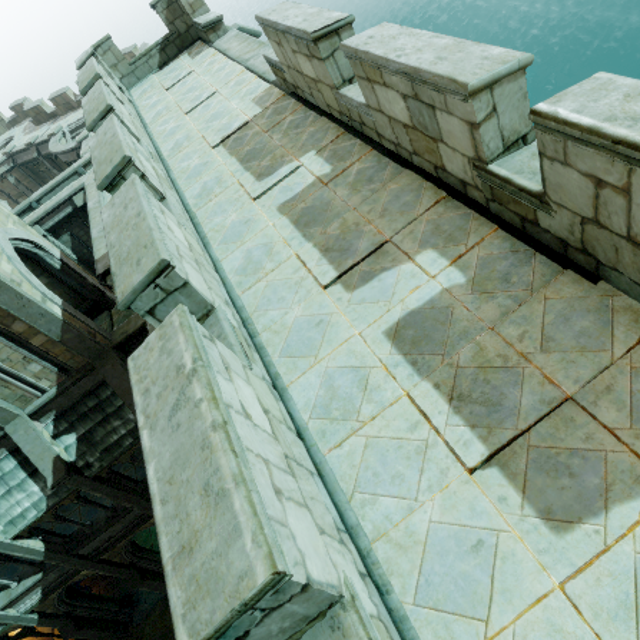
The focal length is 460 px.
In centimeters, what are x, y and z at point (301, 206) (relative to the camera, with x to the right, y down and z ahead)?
(-24, -154, 631)

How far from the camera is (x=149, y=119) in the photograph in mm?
11751

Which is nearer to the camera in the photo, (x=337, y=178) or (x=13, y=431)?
(x=337, y=178)

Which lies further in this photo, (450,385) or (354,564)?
(450,385)

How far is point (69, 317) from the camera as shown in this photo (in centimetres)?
1337

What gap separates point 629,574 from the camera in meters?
2.48

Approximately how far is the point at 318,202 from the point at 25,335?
10.8 metres

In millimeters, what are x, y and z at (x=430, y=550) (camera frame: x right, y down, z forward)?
(755, 1565, 3044)

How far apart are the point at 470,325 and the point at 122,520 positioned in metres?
17.1

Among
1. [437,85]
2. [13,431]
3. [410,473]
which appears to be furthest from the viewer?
[13,431]

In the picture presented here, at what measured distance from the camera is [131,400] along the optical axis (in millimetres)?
14112

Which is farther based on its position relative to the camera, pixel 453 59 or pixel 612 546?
pixel 453 59

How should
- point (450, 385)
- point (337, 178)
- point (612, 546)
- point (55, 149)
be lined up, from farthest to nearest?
1. point (55, 149)
2. point (337, 178)
3. point (450, 385)
4. point (612, 546)

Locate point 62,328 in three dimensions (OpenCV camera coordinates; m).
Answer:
(-7.04, 0.24, 13.12)

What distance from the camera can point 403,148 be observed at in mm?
5605

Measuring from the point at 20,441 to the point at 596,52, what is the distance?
5875 centimetres

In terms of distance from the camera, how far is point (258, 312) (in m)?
5.41

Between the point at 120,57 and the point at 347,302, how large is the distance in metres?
13.2

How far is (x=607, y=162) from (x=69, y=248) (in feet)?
98.3

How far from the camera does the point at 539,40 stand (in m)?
54.1

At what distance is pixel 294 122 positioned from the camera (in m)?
8.00

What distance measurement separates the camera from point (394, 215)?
5.26m

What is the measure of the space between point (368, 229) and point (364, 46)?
6.32ft
